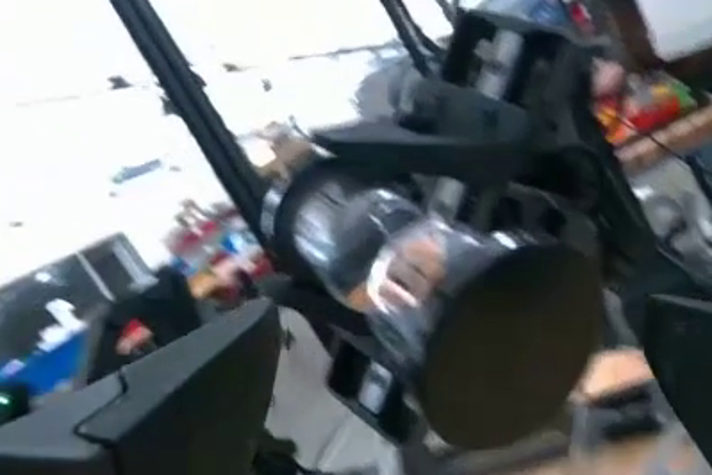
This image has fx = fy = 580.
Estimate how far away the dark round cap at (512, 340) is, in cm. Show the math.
True span ≈ 4.9 cm
Edge pixels: (452, 443), (566, 248)
Span in the image = √((566 − 452)² + (443 − 248)²) = 226 px
Distance = focal length × true span ÷ span in the image = 580 × 4.9 ÷ 226 = 12.6 cm
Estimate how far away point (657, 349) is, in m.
0.105
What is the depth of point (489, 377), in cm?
12.3
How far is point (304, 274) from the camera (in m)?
0.179
